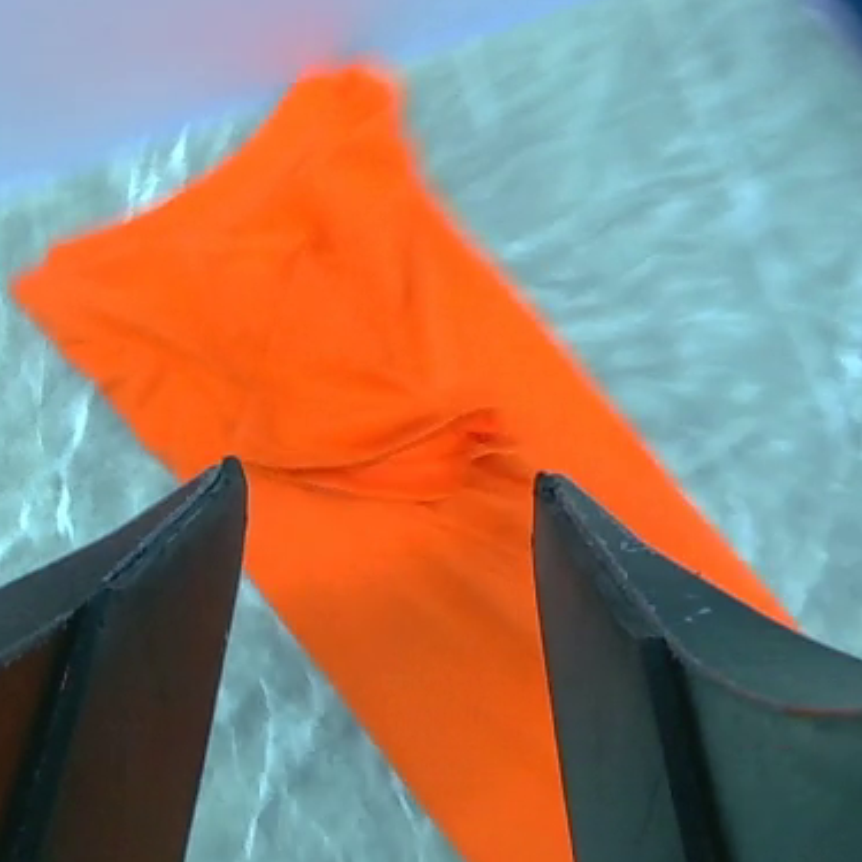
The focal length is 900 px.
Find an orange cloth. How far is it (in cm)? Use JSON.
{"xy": [295, 318], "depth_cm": 43.0}
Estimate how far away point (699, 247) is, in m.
0.508
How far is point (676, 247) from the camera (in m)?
0.503
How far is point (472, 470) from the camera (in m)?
0.432
